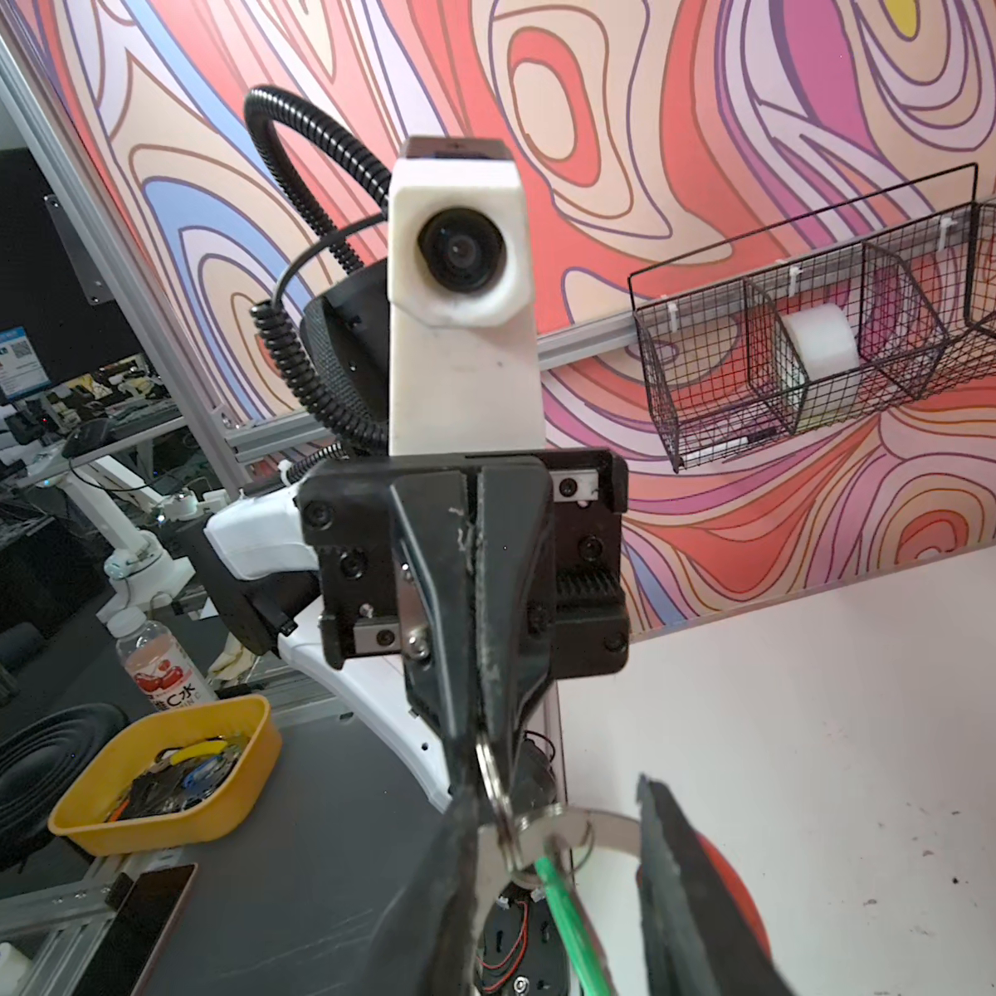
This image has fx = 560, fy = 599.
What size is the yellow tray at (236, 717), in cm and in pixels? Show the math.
Real size ≈ 25.7 cm
Edge pixels: (61, 799), (276, 759)
Size in the image = sqrt((276 - 61)^2 + (799 - 759)^2) = 219 px
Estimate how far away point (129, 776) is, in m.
0.74
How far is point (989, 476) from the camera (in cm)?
74.3
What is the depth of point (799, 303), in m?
0.61
